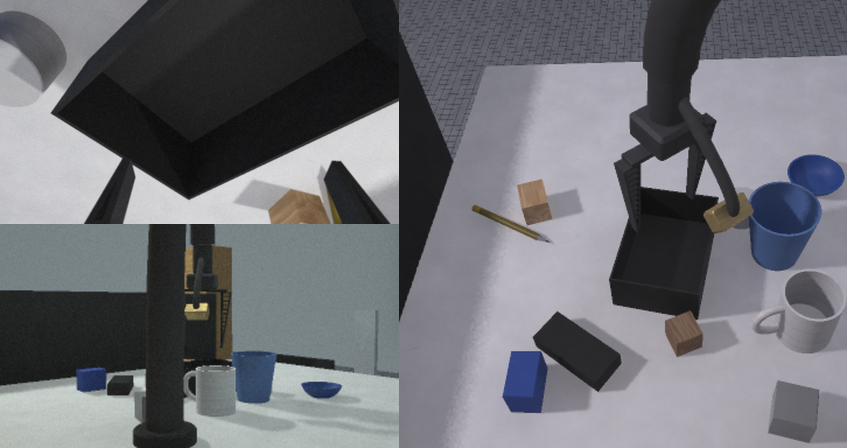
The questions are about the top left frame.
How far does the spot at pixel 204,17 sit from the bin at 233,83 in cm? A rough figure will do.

5

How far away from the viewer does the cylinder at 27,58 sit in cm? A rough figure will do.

14

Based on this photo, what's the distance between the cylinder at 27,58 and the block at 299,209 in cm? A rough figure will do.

27

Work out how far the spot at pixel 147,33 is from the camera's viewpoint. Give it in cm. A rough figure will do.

17

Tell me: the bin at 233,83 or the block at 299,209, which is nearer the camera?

bin

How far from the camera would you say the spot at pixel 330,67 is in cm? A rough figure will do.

18

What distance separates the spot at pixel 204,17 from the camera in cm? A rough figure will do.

16

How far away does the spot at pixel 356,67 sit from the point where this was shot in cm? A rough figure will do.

16

